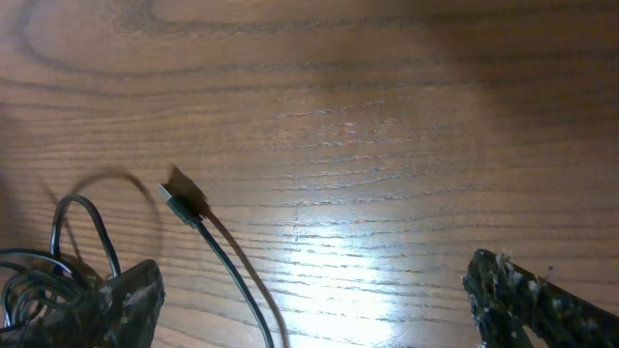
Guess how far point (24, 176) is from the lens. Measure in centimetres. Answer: 24.8 cm.
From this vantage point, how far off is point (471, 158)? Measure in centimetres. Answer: 14.4 cm.
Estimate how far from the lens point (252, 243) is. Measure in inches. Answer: 7.6 in.
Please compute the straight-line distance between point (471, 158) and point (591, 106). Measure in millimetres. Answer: 48 mm.
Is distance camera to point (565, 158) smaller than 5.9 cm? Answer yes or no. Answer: No.
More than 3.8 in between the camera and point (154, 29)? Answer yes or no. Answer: Yes.
